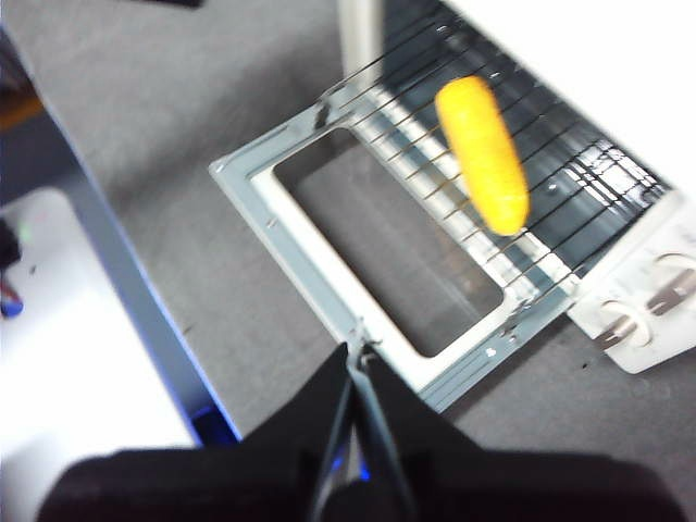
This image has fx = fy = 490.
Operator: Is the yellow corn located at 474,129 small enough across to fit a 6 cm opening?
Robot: yes
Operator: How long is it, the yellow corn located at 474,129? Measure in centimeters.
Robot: roughly 12.7 cm
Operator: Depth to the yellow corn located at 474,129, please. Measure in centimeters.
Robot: roughly 36.1 cm
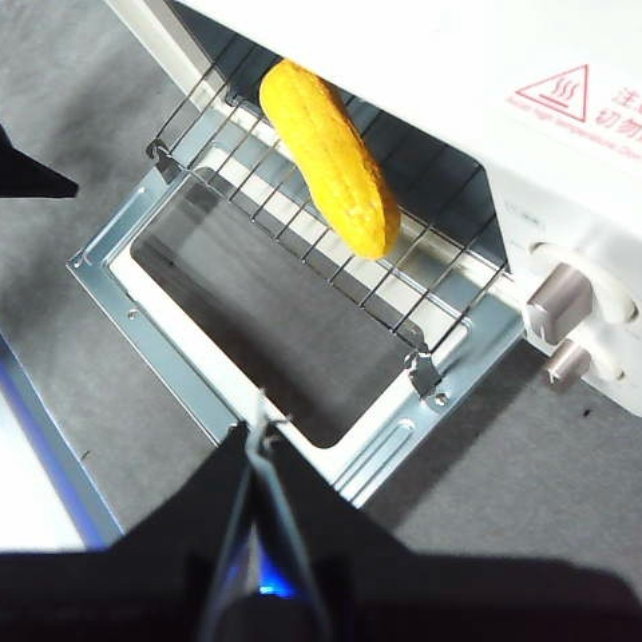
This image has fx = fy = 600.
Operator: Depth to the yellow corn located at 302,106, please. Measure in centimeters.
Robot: roughly 31.6 cm
